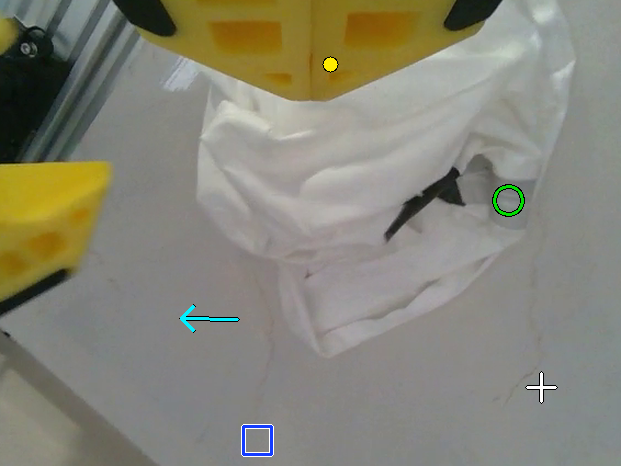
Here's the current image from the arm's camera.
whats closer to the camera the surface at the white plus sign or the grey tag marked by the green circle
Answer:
grey tag marked by the green circle
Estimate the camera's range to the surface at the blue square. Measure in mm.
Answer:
508
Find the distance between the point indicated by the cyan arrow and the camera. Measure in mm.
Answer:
475
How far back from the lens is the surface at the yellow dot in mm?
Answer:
74
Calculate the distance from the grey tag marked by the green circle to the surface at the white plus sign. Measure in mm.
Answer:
213
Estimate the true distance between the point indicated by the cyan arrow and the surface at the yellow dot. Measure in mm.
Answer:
443
